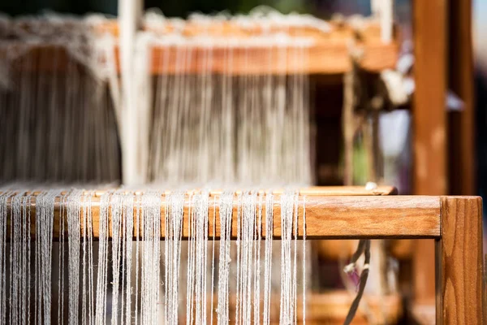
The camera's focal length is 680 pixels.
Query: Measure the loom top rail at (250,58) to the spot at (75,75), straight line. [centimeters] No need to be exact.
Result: approx 29 cm
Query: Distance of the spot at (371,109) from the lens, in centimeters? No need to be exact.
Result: The spot at (371,109) sits about 109 cm away.
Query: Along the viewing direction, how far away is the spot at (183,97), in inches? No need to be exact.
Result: Roughly 44 in.
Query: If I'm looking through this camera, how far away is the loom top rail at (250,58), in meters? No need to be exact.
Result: I'd estimate 1.06 m.
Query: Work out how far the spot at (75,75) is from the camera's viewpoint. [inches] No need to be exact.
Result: It's 43 in away.
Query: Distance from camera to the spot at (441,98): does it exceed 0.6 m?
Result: yes
